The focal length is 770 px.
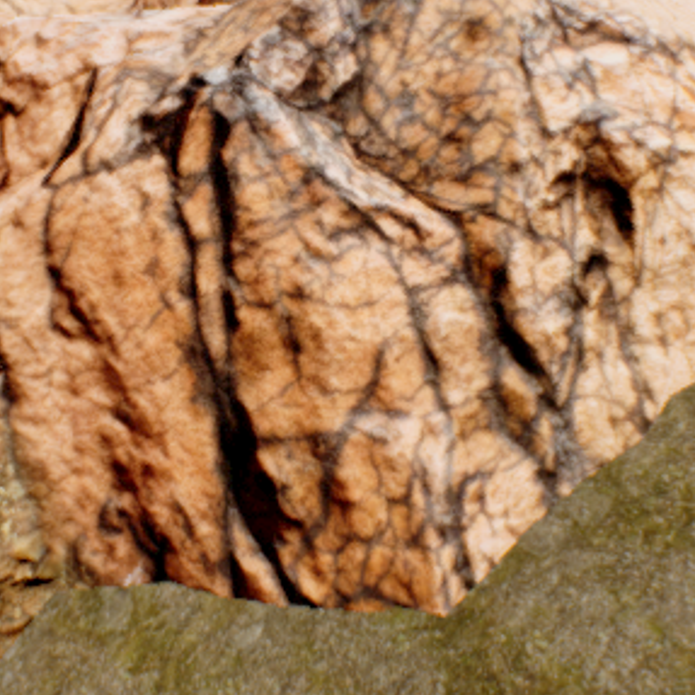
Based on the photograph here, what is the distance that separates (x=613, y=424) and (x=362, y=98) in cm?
624

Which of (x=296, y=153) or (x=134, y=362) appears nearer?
(x=296, y=153)

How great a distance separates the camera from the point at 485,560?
11.3m

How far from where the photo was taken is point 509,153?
36.0 feet

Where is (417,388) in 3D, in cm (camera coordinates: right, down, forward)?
(94, 49, 1111)

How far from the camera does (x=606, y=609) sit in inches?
404

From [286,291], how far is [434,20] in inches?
192

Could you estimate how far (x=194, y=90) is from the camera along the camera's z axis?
11.8 meters

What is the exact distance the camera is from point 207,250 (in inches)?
463

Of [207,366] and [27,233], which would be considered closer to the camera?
[207,366]

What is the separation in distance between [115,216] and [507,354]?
649 centimetres

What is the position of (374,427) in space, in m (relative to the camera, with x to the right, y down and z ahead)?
(0.34, 1.04, 11.26)

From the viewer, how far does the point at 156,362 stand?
12341mm

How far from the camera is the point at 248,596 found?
1251cm

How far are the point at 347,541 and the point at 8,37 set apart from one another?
439 inches

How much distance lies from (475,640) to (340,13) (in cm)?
942

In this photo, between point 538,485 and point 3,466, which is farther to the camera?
point 3,466

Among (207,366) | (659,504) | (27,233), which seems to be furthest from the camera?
(27,233)

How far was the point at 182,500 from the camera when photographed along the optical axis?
12.7 meters

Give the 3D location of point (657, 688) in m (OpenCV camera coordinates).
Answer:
(3.32, 3.59, 9.39)

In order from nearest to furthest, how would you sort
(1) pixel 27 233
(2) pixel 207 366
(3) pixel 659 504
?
(3) pixel 659 504
(2) pixel 207 366
(1) pixel 27 233

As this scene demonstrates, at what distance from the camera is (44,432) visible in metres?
13.3

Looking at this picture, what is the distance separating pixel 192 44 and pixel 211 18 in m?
1.29
